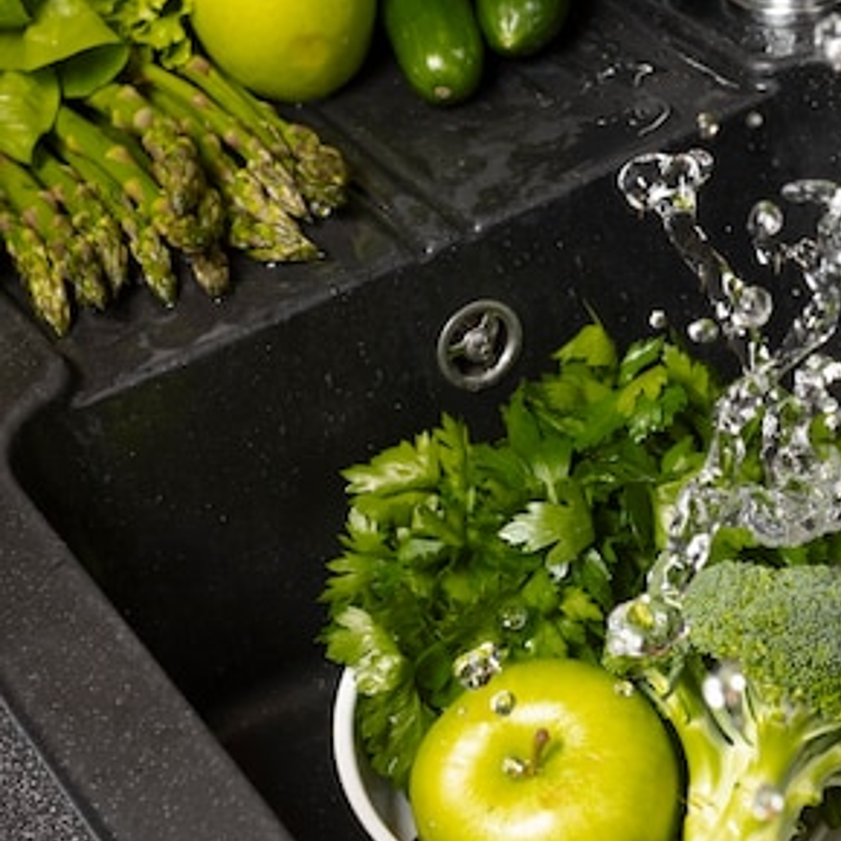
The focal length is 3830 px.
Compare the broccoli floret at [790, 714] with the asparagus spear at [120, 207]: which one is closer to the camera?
the broccoli floret

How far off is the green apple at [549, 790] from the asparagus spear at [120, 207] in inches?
about 12.9 in

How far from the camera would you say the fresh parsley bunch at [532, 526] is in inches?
about 47.6 in

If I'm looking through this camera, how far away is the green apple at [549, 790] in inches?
about 43.5 in

